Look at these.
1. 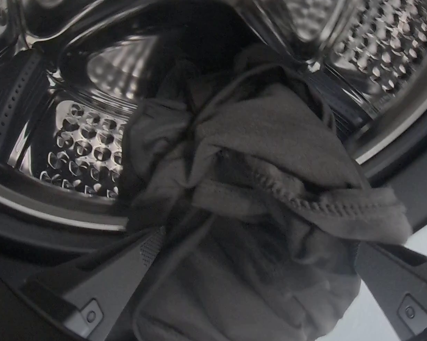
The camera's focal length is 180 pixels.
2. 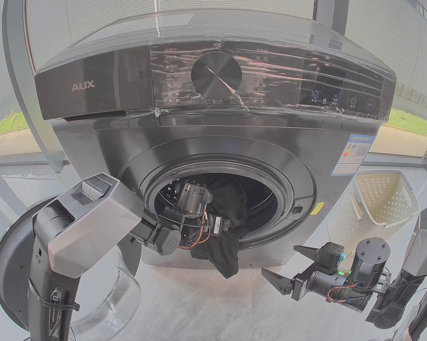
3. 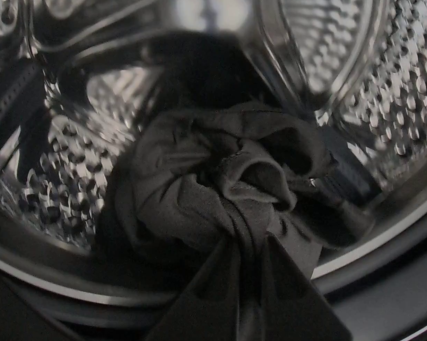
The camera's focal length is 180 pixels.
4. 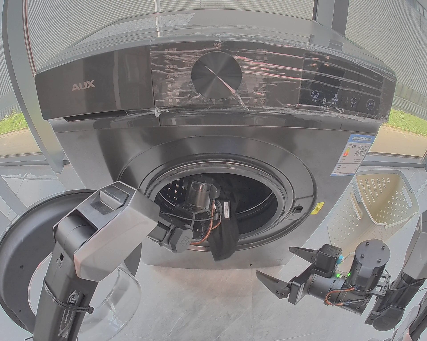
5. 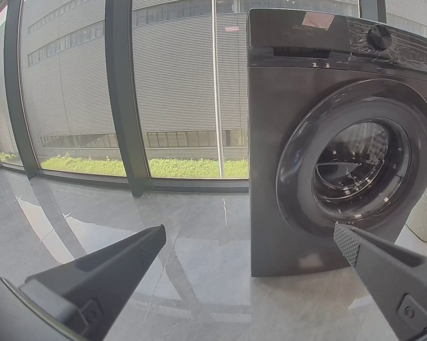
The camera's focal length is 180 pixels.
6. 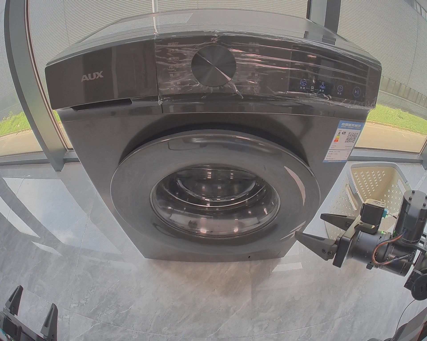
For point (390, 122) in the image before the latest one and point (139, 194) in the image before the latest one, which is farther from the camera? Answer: Point (139, 194) in the image before the latest one
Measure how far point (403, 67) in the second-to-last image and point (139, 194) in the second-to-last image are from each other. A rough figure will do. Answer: 141 cm
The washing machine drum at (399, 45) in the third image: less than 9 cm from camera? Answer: No
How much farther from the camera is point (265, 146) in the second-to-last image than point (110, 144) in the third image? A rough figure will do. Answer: 11 cm
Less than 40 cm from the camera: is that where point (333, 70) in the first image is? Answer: Yes
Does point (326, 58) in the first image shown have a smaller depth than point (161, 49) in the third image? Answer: No
